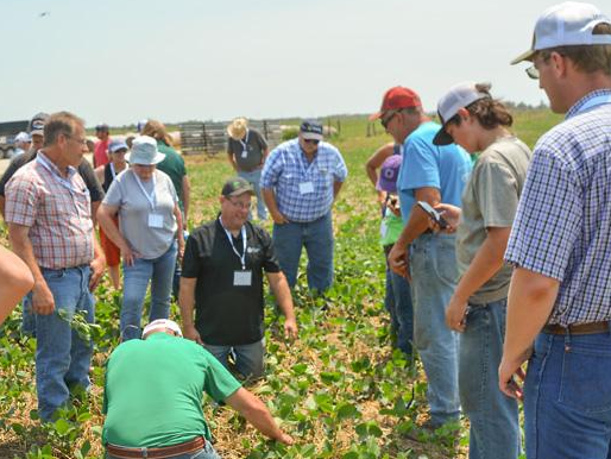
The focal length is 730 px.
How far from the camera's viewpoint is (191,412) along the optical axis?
3.10m

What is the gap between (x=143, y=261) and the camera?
539 centimetres

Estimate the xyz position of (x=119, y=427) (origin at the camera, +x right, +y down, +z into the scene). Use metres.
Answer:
(-0.78, 0.83, 3.03)

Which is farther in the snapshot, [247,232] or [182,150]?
[182,150]

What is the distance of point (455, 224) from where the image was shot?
3829 mm

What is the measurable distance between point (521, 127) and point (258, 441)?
165 feet

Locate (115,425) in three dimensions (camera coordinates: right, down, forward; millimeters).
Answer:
(-797, 822, 3050)

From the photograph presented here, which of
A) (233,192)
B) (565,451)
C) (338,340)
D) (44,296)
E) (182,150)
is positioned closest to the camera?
(565,451)

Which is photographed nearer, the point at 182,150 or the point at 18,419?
the point at 18,419

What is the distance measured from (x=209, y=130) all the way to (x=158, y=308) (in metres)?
31.9

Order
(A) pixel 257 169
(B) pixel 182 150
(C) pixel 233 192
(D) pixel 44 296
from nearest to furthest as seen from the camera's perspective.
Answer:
(D) pixel 44 296 < (C) pixel 233 192 < (A) pixel 257 169 < (B) pixel 182 150

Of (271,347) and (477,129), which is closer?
(477,129)

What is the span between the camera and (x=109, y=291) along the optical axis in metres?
7.44

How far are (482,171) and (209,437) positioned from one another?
5.55 ft

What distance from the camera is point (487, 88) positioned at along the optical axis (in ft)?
10.2

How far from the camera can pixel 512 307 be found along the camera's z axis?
1.99 metres

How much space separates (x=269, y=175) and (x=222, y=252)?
1887 millimetres

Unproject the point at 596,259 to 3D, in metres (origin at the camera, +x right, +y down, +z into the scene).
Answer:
(0.77, 0.08, 1.95)

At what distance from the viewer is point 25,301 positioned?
200 inches

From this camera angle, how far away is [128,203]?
17.4 ft

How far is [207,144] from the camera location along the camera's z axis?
121 feet

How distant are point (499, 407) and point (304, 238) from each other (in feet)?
12.5

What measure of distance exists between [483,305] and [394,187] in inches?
111
